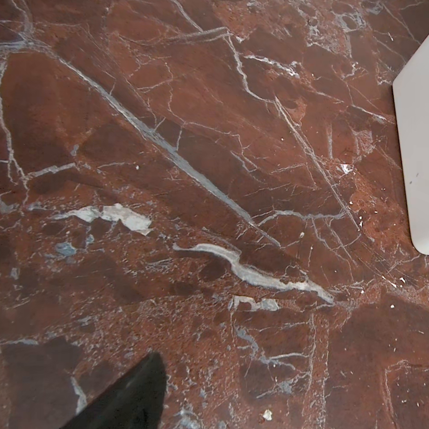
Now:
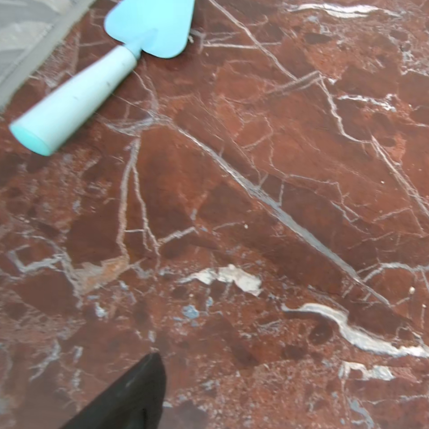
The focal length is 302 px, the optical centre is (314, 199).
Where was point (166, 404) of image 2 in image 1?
[31, 341]
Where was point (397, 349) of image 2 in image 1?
[285, 284]
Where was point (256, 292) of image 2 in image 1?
[145, 232]
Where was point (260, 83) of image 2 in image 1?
[162, 28]
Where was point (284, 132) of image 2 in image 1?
[185, 80]
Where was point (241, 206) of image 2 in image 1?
[133, 147]
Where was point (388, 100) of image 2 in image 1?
[292, 66]
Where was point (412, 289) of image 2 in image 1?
[302, 234]
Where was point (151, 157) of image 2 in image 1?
[21, 84]
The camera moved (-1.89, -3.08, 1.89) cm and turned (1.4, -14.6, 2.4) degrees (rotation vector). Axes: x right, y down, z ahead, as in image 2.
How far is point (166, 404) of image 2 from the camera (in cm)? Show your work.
In image 1: (31, 341)
Lens distortion: small, but non-square pixels can throw off triangulation
Depth ≈ 18.2 cm
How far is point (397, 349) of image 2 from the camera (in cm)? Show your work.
In image 1: (285, 284)
Lens distortion: small, but non-square pixels can throw off triangulation
Depth ≈ 21.0 cm
